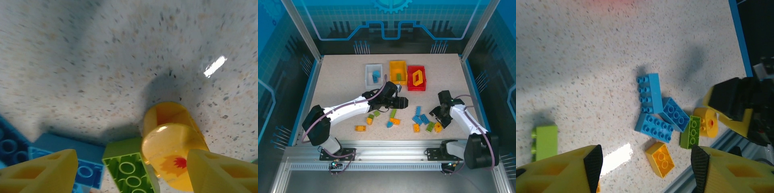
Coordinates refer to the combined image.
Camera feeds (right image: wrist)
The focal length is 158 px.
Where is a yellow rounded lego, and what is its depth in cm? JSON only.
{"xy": [706, 122], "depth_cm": 31.5}
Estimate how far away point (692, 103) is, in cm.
33.8
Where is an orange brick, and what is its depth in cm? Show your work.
Pixel: (661, 159)
Edges: (653, 144), (667, 174)
Span in the image = √((667 - 653)² + (174 - 144)²) = 33 px
True span ≈ 5.4 cm
Distance from the camera = focal length · true span / span in the image = 158 · 5.4 / 33 = 25.9 cm
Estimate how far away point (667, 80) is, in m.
0.302
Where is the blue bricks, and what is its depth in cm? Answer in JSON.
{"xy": [654, 128], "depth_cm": 25.7}
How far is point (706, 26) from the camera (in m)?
0.386
